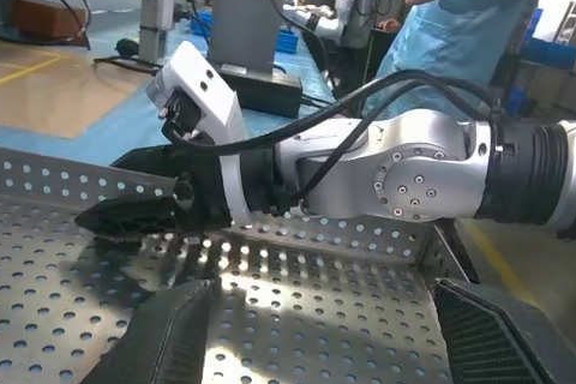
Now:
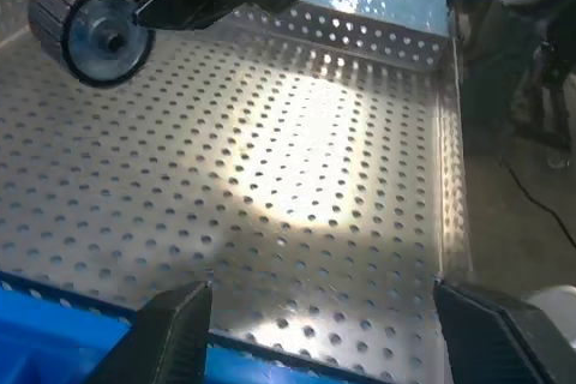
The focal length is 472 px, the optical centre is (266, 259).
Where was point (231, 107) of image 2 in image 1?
hidden
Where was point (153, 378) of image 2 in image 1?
on the gripper
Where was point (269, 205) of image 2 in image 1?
out of view
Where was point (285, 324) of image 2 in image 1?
out of view
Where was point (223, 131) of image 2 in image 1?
out of view
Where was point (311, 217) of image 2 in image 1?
out of view
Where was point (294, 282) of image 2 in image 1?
out of view
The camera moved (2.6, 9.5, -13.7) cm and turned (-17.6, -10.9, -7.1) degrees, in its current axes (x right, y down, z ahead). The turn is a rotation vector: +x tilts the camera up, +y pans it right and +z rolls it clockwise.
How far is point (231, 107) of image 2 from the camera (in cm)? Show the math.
Same point in image 1: hidden, so can't triangulate
Estimated depth: about 41.2 cm
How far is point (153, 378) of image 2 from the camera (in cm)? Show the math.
Same point in image 1: it moves with the camera, so can't triangulate
Estimated depth: about 6.7 cm
